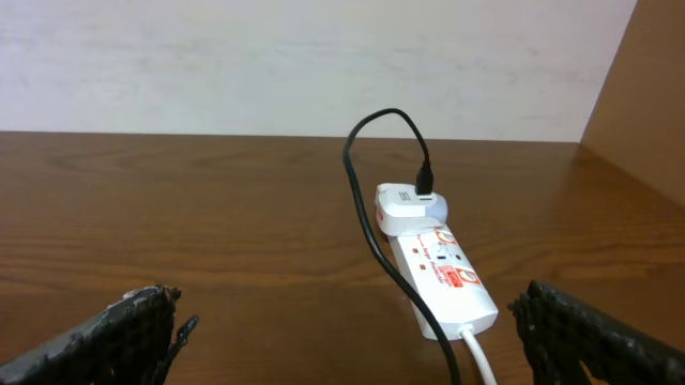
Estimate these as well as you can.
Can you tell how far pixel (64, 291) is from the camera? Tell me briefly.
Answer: Seen from the camera, pixel (64, 291) lies at a depth of 29.9 centimetres.
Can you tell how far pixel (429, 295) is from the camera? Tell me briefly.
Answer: Seen from the camera, pixel (429, 295) lies at a depth of 28.3 centimetres.
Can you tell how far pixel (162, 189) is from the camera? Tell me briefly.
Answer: Seen from the camera, pixel (162, 189) lies at a depth of 44.5 centimetres.
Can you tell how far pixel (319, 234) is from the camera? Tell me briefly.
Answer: Seen from the camera, pixel (319, 234) lies at a depth of 38.2 centimetres.
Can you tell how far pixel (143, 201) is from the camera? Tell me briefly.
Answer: Seen from the camera, pixel (143, 201) lies at a depth of 42.2 centimetres.
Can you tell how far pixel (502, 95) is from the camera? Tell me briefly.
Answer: Seen from the camera, pixel (502, 95) lies at a depth of 61.4 centimetres.
